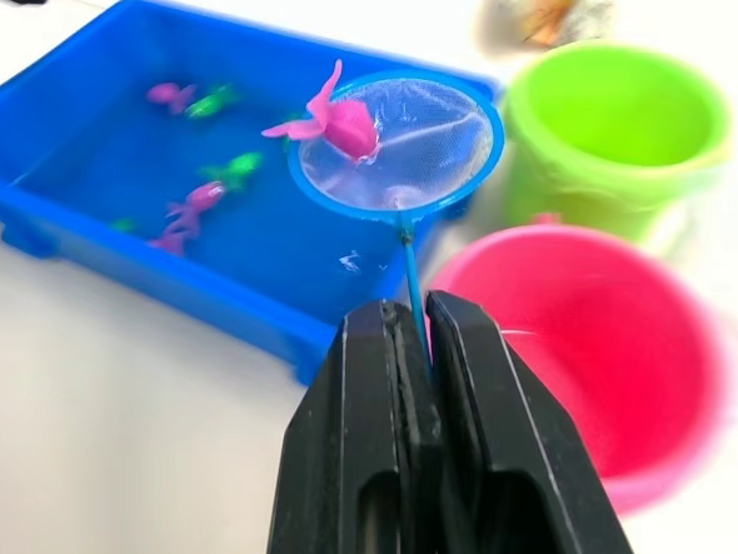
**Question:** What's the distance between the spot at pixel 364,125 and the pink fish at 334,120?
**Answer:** approx. 0.011 m

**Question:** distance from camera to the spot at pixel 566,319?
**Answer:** approx. 0.245 m

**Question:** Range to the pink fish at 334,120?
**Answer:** approx. 0.176 m

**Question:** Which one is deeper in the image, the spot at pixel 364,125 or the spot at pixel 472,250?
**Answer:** the spot at pixel 472,250

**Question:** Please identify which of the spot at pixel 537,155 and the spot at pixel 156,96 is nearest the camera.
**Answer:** the spot at pixel 537,155

